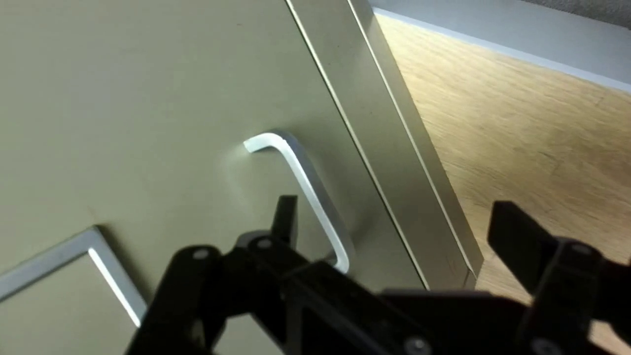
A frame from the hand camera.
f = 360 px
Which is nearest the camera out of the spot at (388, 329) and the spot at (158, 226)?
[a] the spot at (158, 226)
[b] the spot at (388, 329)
[b] the spot at (388, 329)

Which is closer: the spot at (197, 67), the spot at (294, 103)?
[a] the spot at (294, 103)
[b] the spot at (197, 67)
[b] the spot at (197, 67)

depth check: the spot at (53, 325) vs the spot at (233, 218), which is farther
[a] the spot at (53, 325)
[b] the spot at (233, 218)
[b] the spot at (233, 218)

